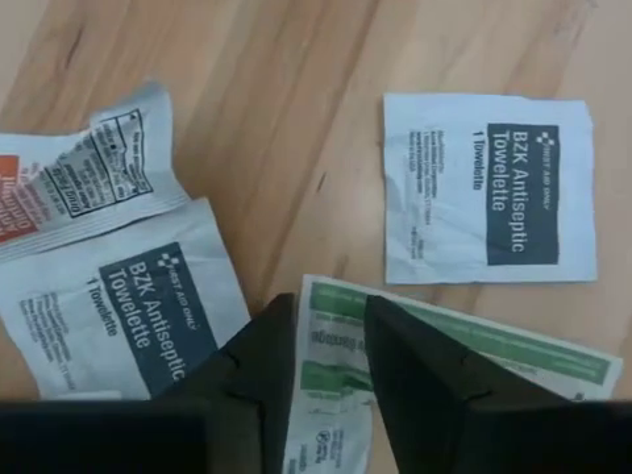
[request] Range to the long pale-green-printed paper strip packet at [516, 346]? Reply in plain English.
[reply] 11.7 cm.
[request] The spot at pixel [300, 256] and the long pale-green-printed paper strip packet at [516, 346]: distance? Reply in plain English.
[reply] roughly 6.3 cm
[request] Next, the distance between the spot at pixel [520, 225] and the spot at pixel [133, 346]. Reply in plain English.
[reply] About 10.4 cm.
